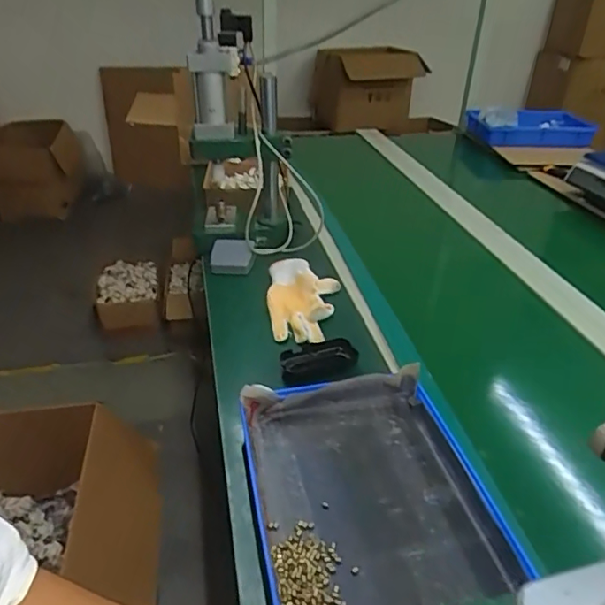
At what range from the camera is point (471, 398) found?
1.952 m

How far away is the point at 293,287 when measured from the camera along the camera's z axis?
0.937 meters

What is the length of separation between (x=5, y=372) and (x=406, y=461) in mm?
1694

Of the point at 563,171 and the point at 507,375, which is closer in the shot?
the point at 563,171

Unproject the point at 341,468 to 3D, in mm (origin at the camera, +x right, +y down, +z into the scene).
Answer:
(45, 190, 598)

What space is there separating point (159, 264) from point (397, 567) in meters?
2.031

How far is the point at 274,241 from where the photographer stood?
111.0 centimetres

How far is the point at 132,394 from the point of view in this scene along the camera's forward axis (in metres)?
1.762

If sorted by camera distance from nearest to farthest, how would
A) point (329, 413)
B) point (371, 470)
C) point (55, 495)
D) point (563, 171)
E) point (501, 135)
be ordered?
point (371, 470), point (329, 413), point (55, 495), point (563, 171), point (501, 135)

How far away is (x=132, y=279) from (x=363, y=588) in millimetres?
1859

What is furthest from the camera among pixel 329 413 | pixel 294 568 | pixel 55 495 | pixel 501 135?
pixel 501 135

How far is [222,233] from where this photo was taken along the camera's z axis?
1.044 meters

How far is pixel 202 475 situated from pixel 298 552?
3.391 feet

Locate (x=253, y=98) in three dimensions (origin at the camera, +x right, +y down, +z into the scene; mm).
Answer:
(-94, -392, 1003)

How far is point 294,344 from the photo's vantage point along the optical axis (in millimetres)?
803

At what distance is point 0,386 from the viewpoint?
71.72 inches

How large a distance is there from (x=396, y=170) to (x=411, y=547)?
1169 millimetres

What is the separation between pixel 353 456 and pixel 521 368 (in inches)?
52.88

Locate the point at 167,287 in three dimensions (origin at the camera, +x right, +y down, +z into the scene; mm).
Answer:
(-534, -58, 2062)

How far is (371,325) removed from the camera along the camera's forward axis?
34.47 inches

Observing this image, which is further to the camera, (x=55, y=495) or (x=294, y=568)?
(x=55, y=495)

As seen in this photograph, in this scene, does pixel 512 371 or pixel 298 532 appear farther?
pixel 512 371

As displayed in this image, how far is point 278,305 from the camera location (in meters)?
0.898
